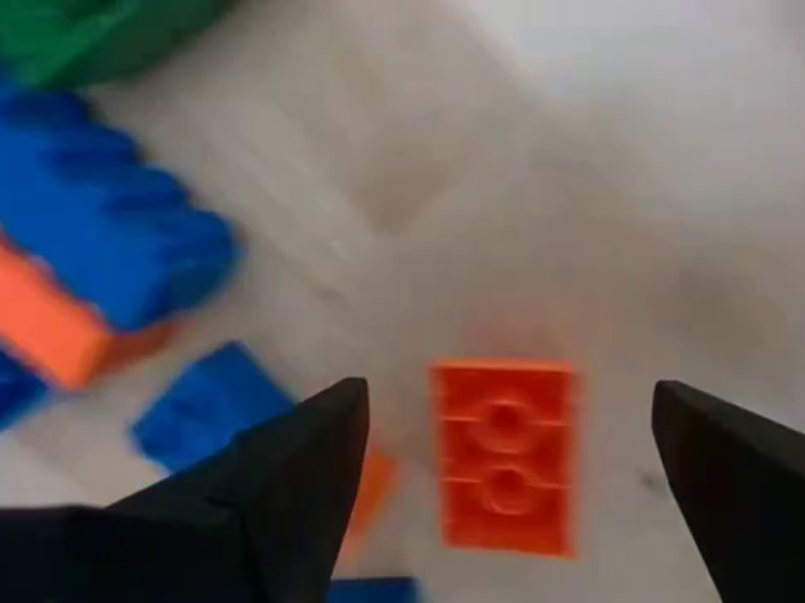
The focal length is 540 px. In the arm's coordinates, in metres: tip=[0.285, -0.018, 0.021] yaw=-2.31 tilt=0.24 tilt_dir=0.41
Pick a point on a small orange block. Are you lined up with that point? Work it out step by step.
Small orange block: at (503, 453)
Where the gripper would land: (526, 377)
Offset right in the image ≈ -0.004 m
Offset up in the image ≈ -0.018 m
Image right, in the arm's axes = (cos(yaw), sin(yaw)) = (cos(-2.31), sin(-2.31)) = (-0.674, -0.739)
Image up, in the arm's axes = (-sin(yaw), cos(yaw)) = (0.739, -0.674)
Move = offset right × image right + offset up × image up = -0.004 × (-0.674, -0.739) + (-0.018) × (0.739, -0.674) = (-0.011, 0.015) m
New position = tip + move = (0.285, -0.018) + (-0.011, 0.015) = (0.274, -0.003) m
Length of the move = √((-0.011)² + 0.015²) = 0.019 m
Lined up (within 0.02 m)? 0.019 < 0.02, so yes
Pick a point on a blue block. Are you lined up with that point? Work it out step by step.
Blue block: at (96, 226)
Where the gripper would land: (526, 377)
Offset right in the image ≈ -0.092 m
Offset up in the image ≈ 0.031 m
Image right, in the arm's axes = (cos(yaw), sin(yaw)) = (cos(-2.31), sin(-2.31)) = (-0.674, -0.739)
Image up, in the arm's axes = (-sin(yaw), cos(yaw)) = (0.739, -0.674)
Move = offset right × image right + offset up × image up = -0.092 × (-0.674, -0.739) + 0.031 × (0.739, -0.674) = (0.085, 0.047) m
New position = tip + move = (0.285, -0.018) + (0.085, 0.047) = (0.370, 0.029) m
Length of the move = √(0.085² + 0.047²) = 0.097 m
Lined up (within 0.02 m)? 0.097 ≥ 0.02, so no
